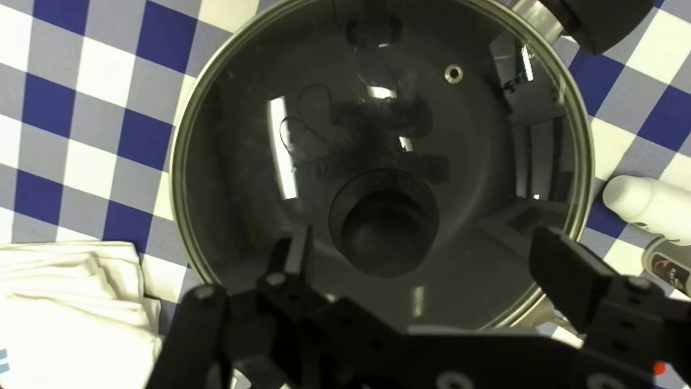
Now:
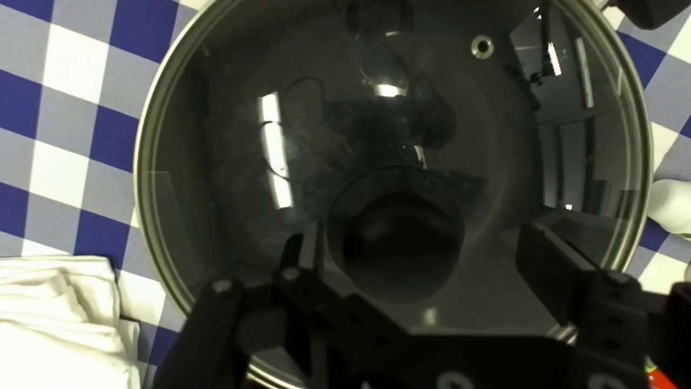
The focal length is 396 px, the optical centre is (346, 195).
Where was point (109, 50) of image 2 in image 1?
[135, 60]
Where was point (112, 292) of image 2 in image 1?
[137, 273]
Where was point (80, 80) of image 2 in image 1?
[110, 86]
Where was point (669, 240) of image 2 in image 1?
[627, 228]
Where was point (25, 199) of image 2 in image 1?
[59, 191]
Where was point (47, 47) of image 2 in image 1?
[80, 58]
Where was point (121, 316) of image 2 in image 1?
[144, 295]
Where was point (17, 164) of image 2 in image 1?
[53, 160]
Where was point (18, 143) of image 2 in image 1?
[53, 141]
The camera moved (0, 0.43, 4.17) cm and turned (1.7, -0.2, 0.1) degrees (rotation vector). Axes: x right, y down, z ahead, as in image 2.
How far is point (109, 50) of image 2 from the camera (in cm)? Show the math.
Same point in image 1: (135, 60)
Lens distortion: small
With the camera's turn undone = (135, 60) rotated by (-1.7, 0.2, -0.1) degrees = (139, 74)
Parallax in x = 139 - 109 = 30 px
Pixels from centre = 139 - 346 = -207 px
Depth = (focal length × move right - pixels from centre × move ahead) / parallax = (396 × 0 - (-207) × 4.17) / 30 = (0 - (-863.19)) / 30 = 863.19 / 30 = 28.8 cm
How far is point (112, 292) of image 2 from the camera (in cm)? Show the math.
Same point in image 1: (137, 273)
Lens distortion: small
With the camera's turn undone = (137, 273) rotated by (-1.7, 0.2, -0.1) degrees = (138, 285)
Parallax in x = 138 - 112 = 26 px
Pixels from centre = 138 - 346 = -208 px
Depth = (focal length × move right - pixels from centre × move ahead) / parallax = (396 × 0 - (-208) × 4.17) / 26 = (0 - (-867.36)) / 26 = 867.36 / 26 = 33.4 cm
